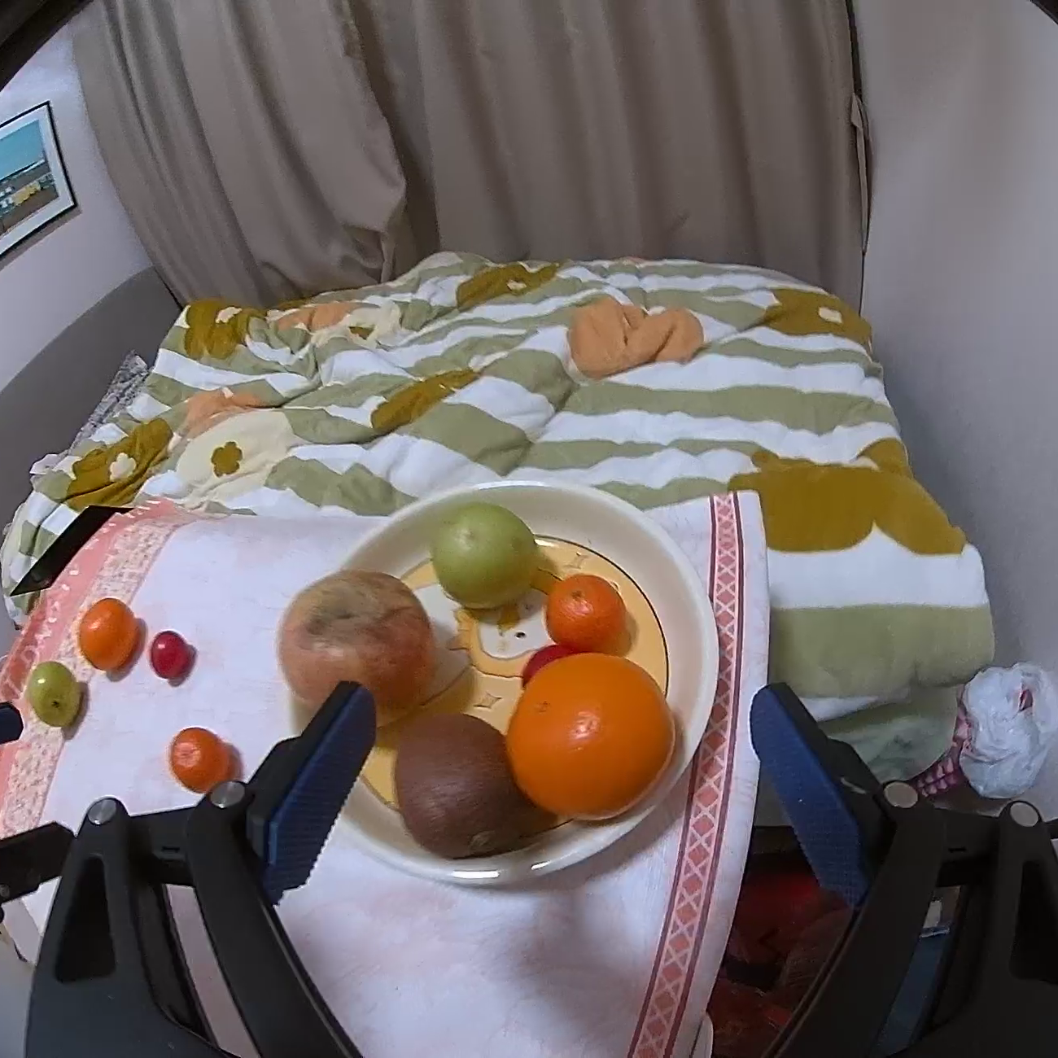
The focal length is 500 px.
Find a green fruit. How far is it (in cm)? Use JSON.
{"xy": [483, 554], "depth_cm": 22.5}
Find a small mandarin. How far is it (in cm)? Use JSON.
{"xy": [587, 613], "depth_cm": 21.3}
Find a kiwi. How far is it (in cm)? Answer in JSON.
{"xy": [458, 784], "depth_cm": 16.0}
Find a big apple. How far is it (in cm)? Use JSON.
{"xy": [356, 644], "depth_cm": 18.0}
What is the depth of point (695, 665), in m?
0.196
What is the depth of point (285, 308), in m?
1.152
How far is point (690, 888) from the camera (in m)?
0.156
